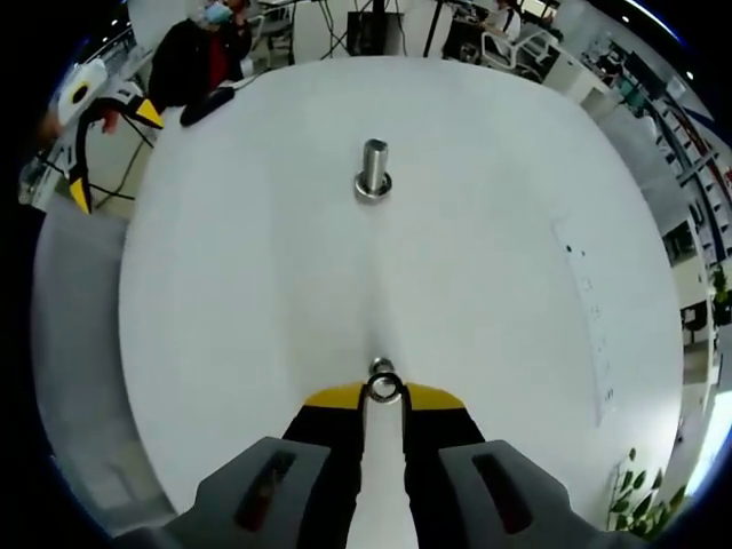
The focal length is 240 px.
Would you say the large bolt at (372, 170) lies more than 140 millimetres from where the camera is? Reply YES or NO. YES
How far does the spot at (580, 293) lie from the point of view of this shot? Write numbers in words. two hundred twenty-five millimetres
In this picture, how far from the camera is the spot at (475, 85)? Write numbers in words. three hundred thirty-three millimetres
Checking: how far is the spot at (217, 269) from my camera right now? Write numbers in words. two hundred millimetres
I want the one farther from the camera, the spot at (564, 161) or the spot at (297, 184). the spot at (564, 161)
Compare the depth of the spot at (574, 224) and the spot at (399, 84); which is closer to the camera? the spot at (574, 224)
